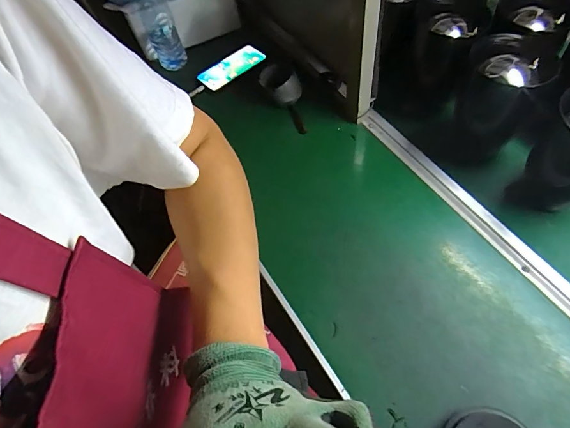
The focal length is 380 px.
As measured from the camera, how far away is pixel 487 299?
0.557m

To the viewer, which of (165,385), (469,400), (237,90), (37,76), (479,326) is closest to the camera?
(37,76)

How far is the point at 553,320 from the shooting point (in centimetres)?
52.7

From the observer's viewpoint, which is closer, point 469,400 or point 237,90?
point 469,400

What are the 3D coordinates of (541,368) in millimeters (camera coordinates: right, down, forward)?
(350, 211, 497)

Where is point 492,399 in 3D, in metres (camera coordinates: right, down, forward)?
(0.275, 0.245, 0.487)

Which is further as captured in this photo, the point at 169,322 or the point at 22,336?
the point at 169,322

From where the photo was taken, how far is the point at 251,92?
81.8 centimetres

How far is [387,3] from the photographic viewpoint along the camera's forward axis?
0.714 m

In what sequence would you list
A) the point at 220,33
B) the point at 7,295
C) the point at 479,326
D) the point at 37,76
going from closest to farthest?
1. the point at 7,295
2. the point at 37,76
3. the point at 479,326
4. the point at 220,33

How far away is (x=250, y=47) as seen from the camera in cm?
92.0

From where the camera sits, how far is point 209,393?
0.226m

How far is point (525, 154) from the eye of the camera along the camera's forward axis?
0.631 m

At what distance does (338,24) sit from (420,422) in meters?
0.859

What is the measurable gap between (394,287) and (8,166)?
51.6 centimetres

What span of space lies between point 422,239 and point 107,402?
0.514 metres

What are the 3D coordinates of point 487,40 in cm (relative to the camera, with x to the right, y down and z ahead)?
(33.4, -28.5, 60.6)

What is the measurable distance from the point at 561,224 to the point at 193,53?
868 mm

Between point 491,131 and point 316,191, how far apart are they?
12.97 inches

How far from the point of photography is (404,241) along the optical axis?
0.617 m

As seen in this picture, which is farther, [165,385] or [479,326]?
[479,326]

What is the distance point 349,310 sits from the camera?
579 mm

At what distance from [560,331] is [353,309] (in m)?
0.294
